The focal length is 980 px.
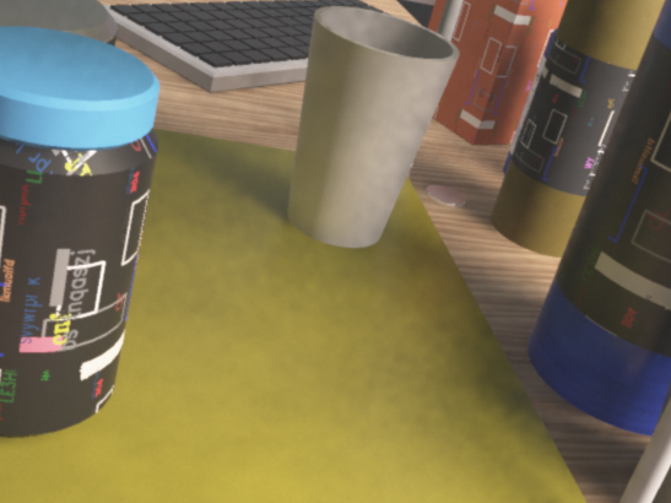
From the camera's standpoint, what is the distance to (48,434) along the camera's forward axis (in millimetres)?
322

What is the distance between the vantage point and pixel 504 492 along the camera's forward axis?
35.2 cm

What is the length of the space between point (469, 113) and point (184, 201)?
27.1cm

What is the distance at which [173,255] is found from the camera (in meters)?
0.441

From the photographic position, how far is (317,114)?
0.461 meters

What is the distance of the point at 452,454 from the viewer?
364 mm

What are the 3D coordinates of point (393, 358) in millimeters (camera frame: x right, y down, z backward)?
(24, 45, -411)

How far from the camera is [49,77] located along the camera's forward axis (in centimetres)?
27.3

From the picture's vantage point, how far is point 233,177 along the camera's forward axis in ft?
1.732

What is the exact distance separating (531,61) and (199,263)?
33.8cm

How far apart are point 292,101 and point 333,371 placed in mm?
323

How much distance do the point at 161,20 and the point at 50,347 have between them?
45.3 cm

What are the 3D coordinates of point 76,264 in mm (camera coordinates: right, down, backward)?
(-74, 4, -286)

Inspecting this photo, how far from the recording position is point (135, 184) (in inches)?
11.37
